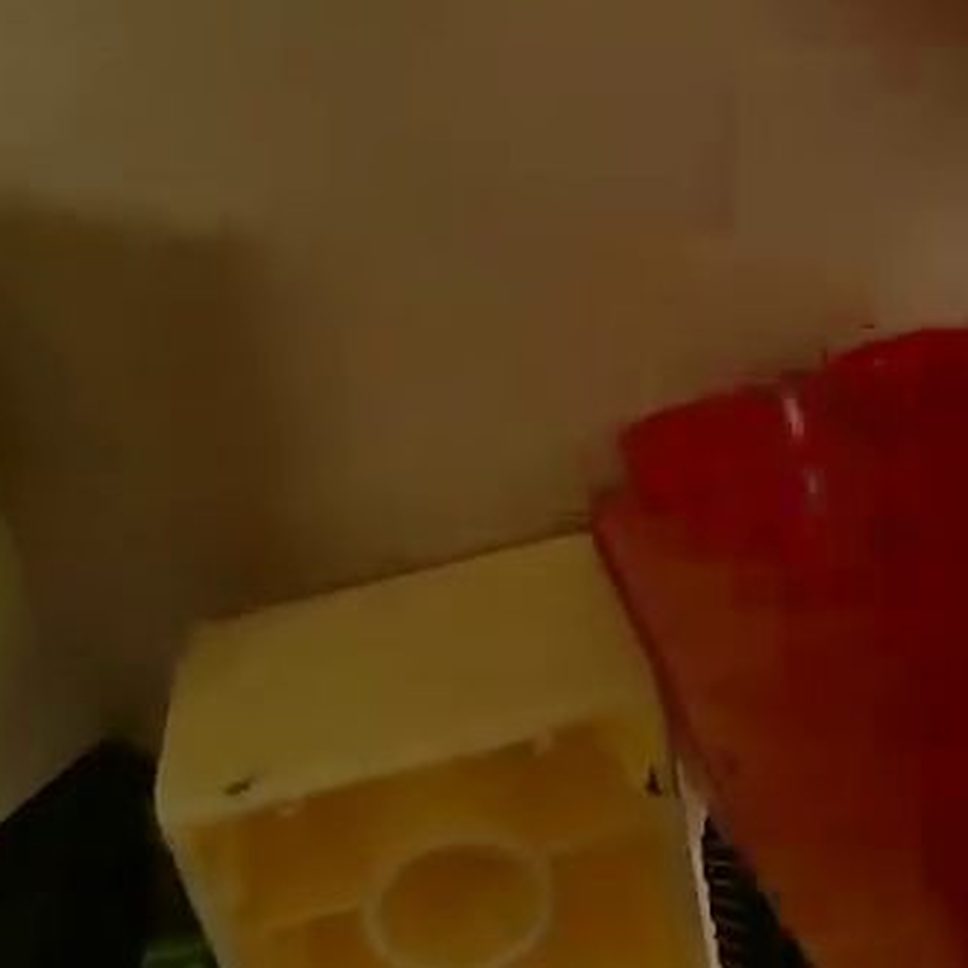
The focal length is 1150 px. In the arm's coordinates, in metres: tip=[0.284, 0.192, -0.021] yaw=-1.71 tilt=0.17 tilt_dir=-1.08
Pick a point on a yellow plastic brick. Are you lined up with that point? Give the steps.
Yellow plastic brick: pixel (450, 849)
Where the gripper would land: (435, 802)
Offset right in the picture: about -0.001 m
Offset up in the picture: about 0.008 m (measured in the arm's xy plane; from this camera angle, the point appears below the landing spot)
Picture right, in the arm's axes = (cos(yaw), sin(yaw)) = (cos(-1.71), sin(-1.71)) = (-0.139, -0.990)
Picture up, in the arm's axes = (-sin(yaw), cos(yaw)) = (0.990, -0.139)
Move = offset right * picture right + offset up * picture up = -0.001 * (-0.139, -0.990) + 0.008 * (0.990, -0.139) = (0.008, 0.000) m
Goal = tip + move = (0.284, 0.192) + (0.008, 0.000) = (0.292, 0.192) m
Length of the move = sqrt(0.008^2 + 0.000^2) = 0.008 m
Lined up (within 0.02 m)? 0.008 < 0.02, so yes
